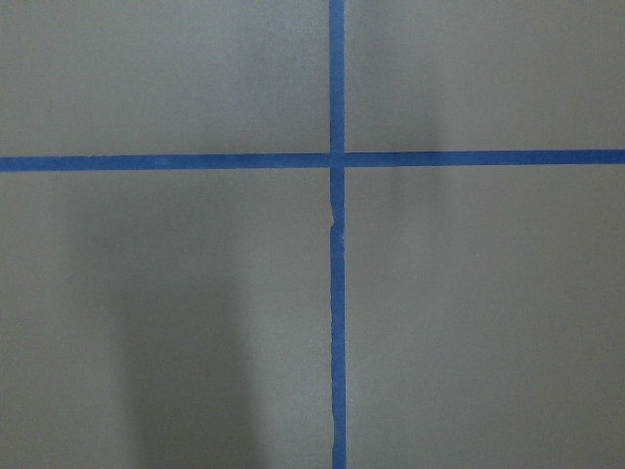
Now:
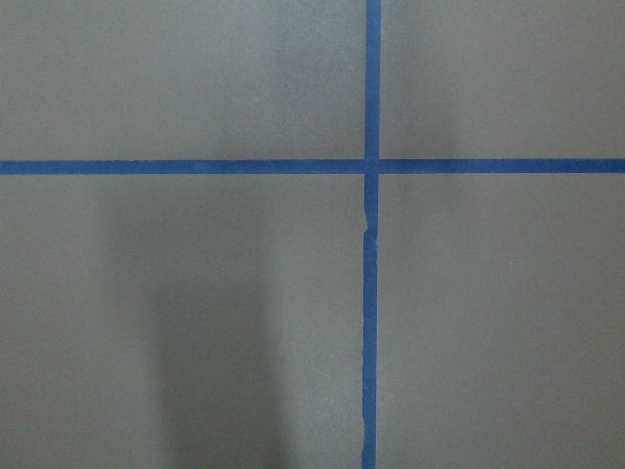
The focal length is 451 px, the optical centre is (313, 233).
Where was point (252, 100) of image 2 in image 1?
[213, 92]
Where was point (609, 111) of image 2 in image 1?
[575, 102]
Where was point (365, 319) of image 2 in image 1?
[333, 316]
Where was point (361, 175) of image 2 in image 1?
[327, 169]
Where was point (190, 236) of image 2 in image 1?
[152, 234]
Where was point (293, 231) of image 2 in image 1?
[258, 227]
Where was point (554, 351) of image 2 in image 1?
[522, 343]
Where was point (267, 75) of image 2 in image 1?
[228, 67]
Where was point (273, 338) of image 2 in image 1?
[240, 337]
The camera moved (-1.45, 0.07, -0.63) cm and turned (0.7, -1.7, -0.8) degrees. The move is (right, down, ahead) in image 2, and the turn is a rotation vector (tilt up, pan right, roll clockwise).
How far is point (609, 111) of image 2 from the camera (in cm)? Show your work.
Same point in image 1: (575, 102)
Lens distortion: small
Without the rotation = (575, 102) rotated by (-0.7, 1.7, 0.8) degrees = (594, 109)
Disparity in x = 594 - 609 = -15 px
Pixels from centre = 594 - 313 = 281 px
Depth = (focal length * move right - pixels from centre * move ahead) / disparity = (451 * (-1.45) - 281 * (-0.63)) / (-15) = (-653.95 - (-177.03)) / (-15) = -476.92 / (-15) = 31.8 cm
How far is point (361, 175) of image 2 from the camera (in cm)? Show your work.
Same point in image 1: (327, 169)
Lens distortion: small
Without the rotation = (327, 169) rotated by (-0.7, 1.7, 0.8) degrees = (341, 175)
Disparity in x = 341 - 361 = -20 px
Pixels from centre = 341 - 313 = 28 px
Depth = (focal length * move right - pixels from centre * move ahead) / disparity = (451 * (-1.45) - 28 * (-0.63)) / (-20) = (-653.95 - (-17.64)) / (-20) = -636.31 / (-20) = 31.8 cm
